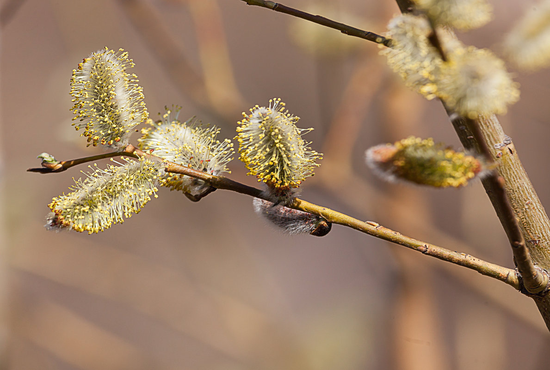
In real life, the catkin cluster at pixel (451, 75) is about 3.2 centimetres long.
Checking the willow branch at pixel (318, 210) against the catkin cluster at pixel (451, 75), the farther from the camera turns out to be the willow branch.
The vector from the willow branch at pixel (318, 210) to the catkin cluster at pixel (451, 75) has a length of 5.7 centimetres.
